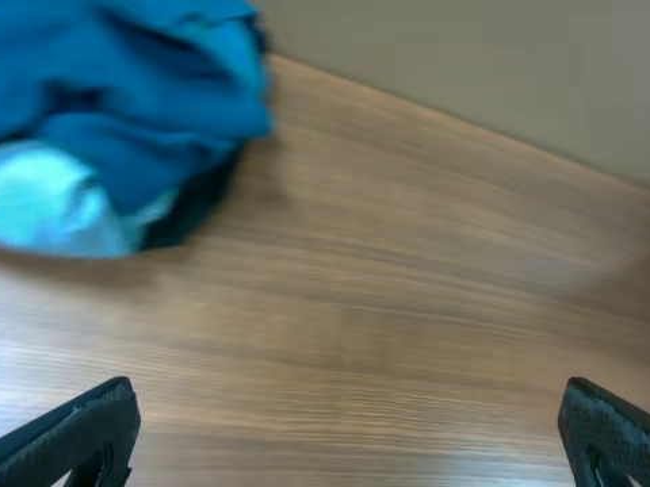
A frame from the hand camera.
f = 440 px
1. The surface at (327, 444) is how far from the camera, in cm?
Depth: 28.9 centimetres.
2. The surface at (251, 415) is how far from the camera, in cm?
Depth: 28.3 centimetres.
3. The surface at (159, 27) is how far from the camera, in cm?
Depth: 26.0 centimetres.
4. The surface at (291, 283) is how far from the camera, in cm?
Depth: 34.2 centimetres.
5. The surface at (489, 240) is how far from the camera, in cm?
Depth: 44.3 centimetres.
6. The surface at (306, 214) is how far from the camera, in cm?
Depth: 38.1 centimetres.
